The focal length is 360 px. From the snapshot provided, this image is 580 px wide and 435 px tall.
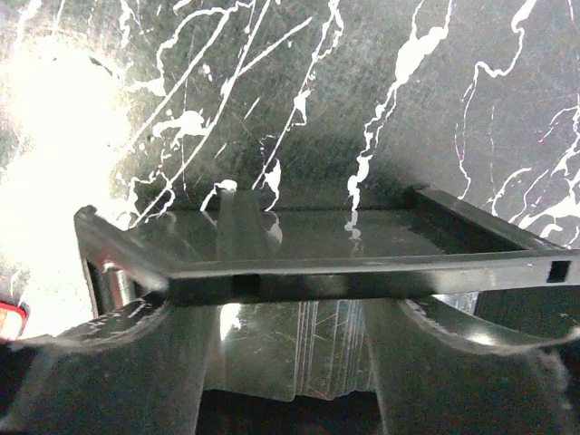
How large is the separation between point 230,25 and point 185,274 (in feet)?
0.326

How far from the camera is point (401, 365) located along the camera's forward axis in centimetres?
10.1

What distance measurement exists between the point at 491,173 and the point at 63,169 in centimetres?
19.5

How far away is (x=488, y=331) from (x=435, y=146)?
11.4cm

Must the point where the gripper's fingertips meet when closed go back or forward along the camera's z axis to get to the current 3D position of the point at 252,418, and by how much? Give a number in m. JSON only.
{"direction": "forward", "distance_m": 0.043}

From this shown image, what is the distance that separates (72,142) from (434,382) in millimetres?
149

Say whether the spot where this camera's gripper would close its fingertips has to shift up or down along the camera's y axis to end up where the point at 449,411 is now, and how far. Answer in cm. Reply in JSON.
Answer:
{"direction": "down", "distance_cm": 2.0}

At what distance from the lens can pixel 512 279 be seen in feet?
0.341

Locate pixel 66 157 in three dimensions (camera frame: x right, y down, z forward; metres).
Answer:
(-0.091, -0.026, 0.140)

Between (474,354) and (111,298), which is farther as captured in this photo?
(111,298)

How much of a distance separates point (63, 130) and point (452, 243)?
0.155 meters

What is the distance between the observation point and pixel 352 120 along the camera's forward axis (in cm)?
15.5

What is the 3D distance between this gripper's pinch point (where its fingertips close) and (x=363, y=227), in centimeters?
3.5

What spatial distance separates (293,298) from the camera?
0.094 m

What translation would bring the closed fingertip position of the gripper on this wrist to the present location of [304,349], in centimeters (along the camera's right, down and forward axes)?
(0.7, 5.0, 4.4)

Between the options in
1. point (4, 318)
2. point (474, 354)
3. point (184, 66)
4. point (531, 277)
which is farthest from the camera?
point (4, 318)

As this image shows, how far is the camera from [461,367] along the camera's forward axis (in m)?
0.065

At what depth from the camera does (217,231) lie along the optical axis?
133 mm

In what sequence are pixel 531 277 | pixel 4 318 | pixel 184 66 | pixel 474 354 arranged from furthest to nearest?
1. pixel 4 318
2. pixel 184 66
3. pixel 531 277
4. pixel 474 354

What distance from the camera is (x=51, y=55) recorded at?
128 millimetres

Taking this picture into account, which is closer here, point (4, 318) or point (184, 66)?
point (184, 66)

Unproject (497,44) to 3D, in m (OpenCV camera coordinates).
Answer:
(0.090, -0.078, 0.155)

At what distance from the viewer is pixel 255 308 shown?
18.0 cm

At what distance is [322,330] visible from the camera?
0.191 meters

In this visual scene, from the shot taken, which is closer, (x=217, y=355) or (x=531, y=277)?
(x=531, y=277)

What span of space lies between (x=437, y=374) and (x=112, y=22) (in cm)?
15.2

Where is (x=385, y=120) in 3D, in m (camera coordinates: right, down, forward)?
(0.041, -0.045, 0.158)
